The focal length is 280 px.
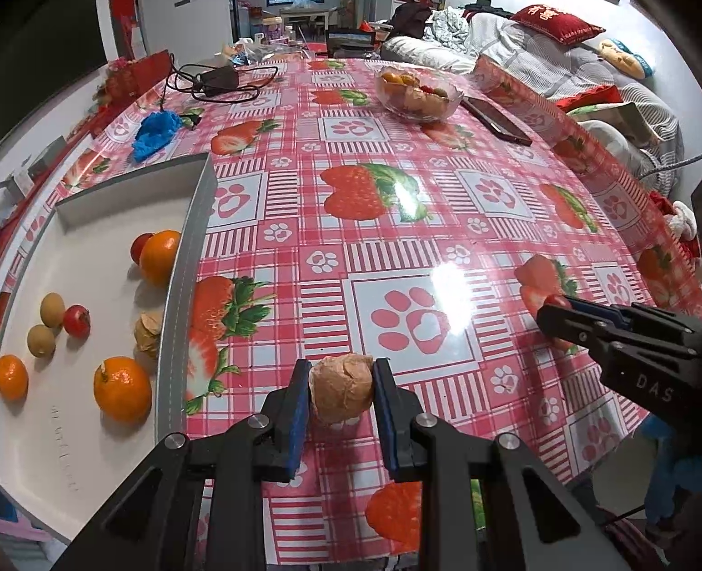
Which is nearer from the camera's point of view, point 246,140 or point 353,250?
point 353,250

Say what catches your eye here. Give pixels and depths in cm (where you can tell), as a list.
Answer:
- table (438, 205): 22.0 cm
- white tray (75, 442)

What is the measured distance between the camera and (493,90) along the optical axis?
0.470 metres

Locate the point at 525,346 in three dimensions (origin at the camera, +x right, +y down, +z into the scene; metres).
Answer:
(0.115, 0.039, 0.154)

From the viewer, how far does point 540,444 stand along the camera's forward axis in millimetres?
118

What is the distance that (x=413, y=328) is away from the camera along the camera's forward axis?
0.516 feet

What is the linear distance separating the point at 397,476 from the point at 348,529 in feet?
0.235

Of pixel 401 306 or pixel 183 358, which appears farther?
pixel 401 306

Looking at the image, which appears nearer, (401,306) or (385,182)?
(401,306)

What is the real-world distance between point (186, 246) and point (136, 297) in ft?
0.192

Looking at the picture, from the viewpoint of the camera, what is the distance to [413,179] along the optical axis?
0.237 metres

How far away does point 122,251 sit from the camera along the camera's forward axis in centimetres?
17.1

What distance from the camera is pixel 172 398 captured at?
105 millimetres

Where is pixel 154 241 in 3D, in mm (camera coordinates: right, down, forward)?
(-119, -29, 139)

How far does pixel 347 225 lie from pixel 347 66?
1.729 ft

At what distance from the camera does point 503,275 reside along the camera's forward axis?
184 mm

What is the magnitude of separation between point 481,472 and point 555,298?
13.2 centimetres

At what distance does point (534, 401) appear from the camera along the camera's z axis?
5.26 inches
